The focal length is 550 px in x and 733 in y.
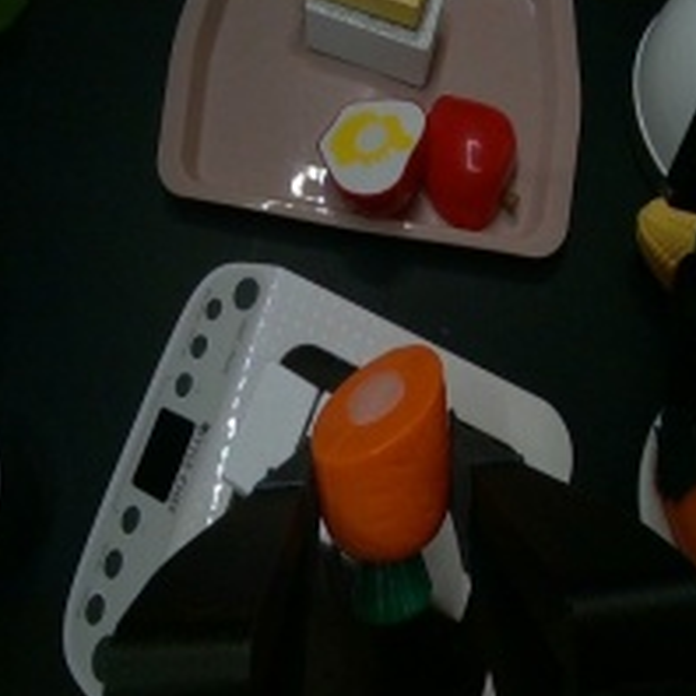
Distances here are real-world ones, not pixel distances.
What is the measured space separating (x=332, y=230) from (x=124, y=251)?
4.27 inches

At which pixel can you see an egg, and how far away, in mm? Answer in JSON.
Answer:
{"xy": [370, 149], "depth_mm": 265}

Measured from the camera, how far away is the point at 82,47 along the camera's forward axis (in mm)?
337

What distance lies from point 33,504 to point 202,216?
0.132m

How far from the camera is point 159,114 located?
1.054 feet

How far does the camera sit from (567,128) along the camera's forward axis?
29.7 cm

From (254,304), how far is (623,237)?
19.6 centimetres

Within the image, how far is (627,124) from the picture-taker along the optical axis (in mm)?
311

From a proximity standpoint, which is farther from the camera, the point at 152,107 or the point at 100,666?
the point at 152,107

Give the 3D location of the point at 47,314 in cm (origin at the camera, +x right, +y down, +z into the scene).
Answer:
(-15.1, -1.2, 28.3)

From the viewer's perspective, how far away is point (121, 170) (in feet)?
1.015

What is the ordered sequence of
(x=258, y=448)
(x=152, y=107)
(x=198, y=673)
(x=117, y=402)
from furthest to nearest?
(x=152, y=107) → (x=117, y=402) → (x=258, y=448) → (x=198, y=673)

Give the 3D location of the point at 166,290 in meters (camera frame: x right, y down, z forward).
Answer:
(-0.092, -0.022, 0.285)

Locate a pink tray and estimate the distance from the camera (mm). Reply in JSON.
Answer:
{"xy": [237, 79], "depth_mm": 327}

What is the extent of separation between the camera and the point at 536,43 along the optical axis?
1.081ft

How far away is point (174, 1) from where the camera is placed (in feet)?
1.134

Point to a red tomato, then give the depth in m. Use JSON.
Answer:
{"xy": [472, 159], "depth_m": 0.270}

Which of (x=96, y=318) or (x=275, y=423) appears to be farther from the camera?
(x=96, y=318)

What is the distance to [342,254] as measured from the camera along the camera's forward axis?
0.288 meters

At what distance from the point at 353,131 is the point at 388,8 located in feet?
0.210
